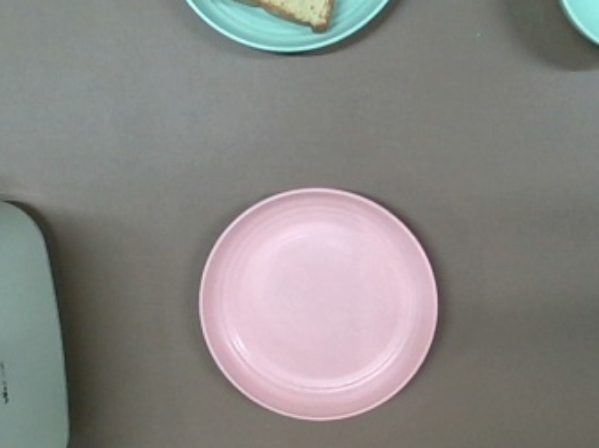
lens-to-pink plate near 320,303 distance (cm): 59.6
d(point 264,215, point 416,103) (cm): 15.5
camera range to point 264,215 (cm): 58.7
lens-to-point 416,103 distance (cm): 57.1
